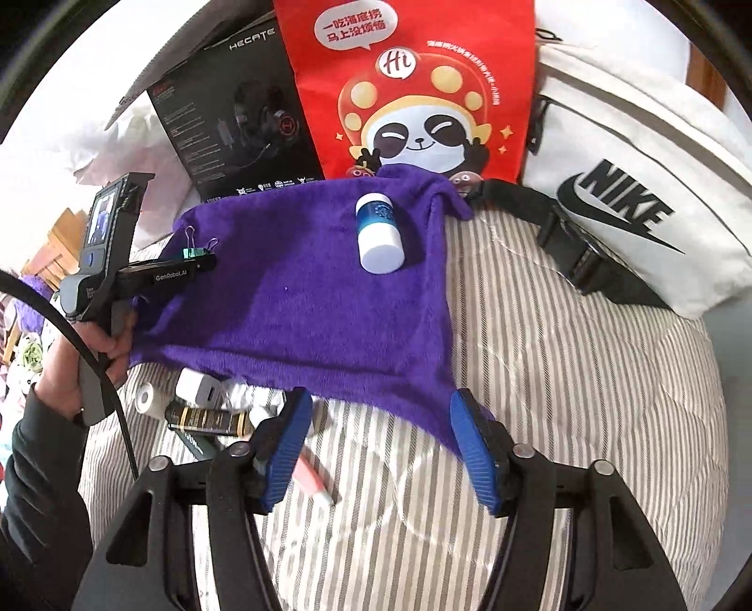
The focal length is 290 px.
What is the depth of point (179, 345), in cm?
24.2
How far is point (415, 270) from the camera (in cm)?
24.5
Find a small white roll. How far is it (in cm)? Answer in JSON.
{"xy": [152, 402], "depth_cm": 18.7}
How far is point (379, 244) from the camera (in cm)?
22.0
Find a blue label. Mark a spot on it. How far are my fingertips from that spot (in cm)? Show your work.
Where the fingertips would meet: at (384, 398), depth ~ 12.9 cm
Blue label: at (372, 213), depth ~ 24.2 cm
Forward = object depth - fingertip depth = 24.2 - 12.9 = 11.3 cm
Right of the fingertips ~ -1.0 cm
Down from the fingertips ~ -12.9 cm
Straight-line distance = sqrt(forward**2 + right**2 + down**2) = sqrt(11.3**2 + (-1.0)**2 + (-12.9)**2) = 17.2 cm
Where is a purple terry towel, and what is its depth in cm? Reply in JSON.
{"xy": [288, 310], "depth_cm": 24.2}
